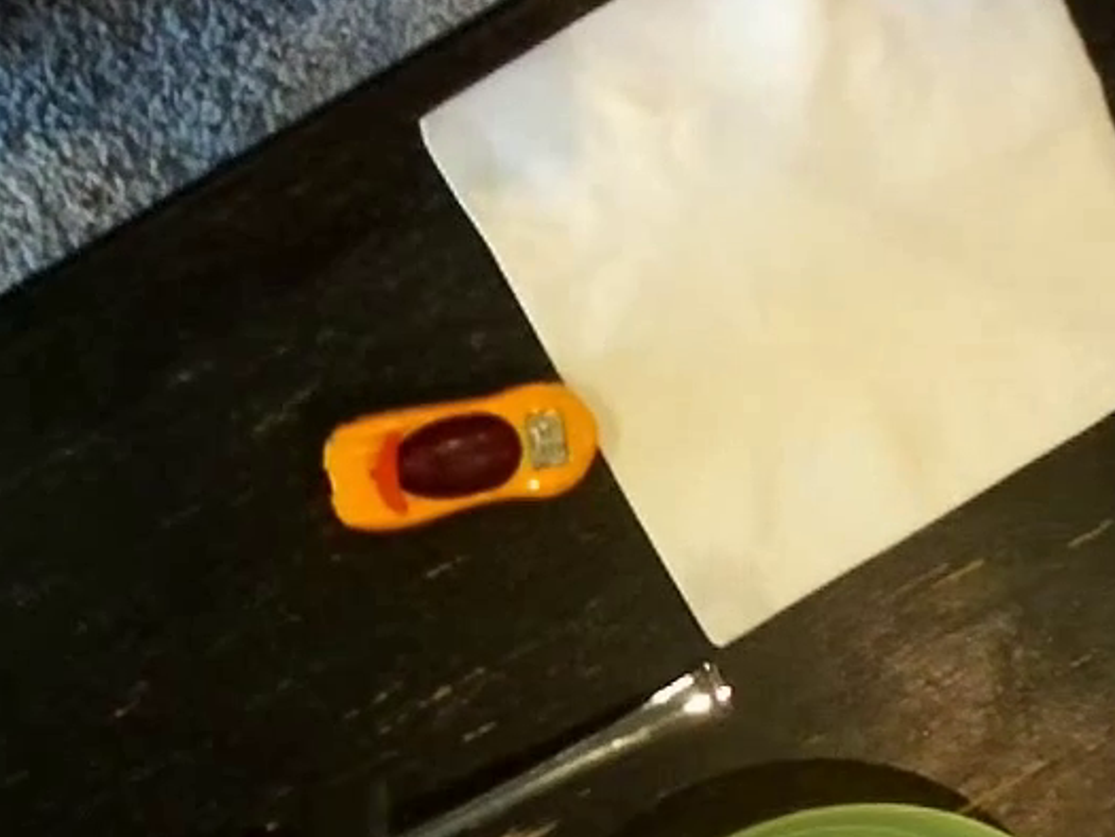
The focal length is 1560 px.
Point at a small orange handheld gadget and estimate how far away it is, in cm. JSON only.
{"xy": [425, 459], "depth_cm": 41.4}
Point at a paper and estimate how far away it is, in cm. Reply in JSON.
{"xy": [793, 183], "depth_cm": 41.9}
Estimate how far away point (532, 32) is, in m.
0.404
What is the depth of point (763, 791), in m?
0.464
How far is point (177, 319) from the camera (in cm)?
41.4
